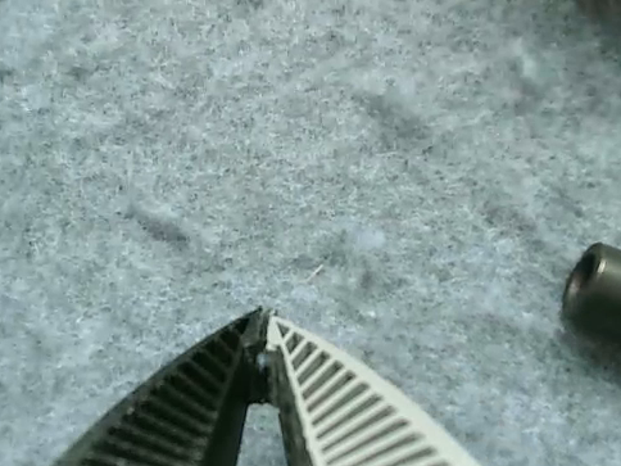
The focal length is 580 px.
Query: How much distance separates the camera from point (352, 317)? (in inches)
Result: 5.6 in
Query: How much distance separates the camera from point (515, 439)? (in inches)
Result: 5.2 in
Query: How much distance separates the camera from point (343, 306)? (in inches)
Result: 5.6 in
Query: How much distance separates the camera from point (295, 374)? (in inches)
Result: 4.3 in
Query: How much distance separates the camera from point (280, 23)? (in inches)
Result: 6.2 in
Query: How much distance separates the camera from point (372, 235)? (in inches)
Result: 5.7 in
